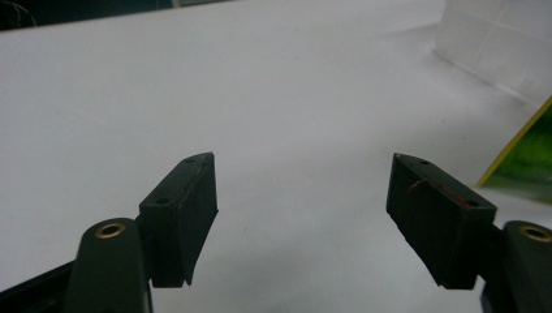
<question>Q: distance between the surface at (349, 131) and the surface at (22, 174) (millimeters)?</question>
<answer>Roughly 230 millimeters in a straight line.</answer>
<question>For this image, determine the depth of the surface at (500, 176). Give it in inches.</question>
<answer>Close to 7.6 inches.</answer>
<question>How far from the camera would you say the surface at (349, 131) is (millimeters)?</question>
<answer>Depth: 223 millimeters.</answer>
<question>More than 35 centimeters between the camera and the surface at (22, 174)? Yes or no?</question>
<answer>No.</answer>
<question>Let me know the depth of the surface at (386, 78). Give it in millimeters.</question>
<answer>276 millimeters.</answer>
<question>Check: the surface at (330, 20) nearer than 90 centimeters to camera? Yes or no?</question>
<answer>Yes.</answer>
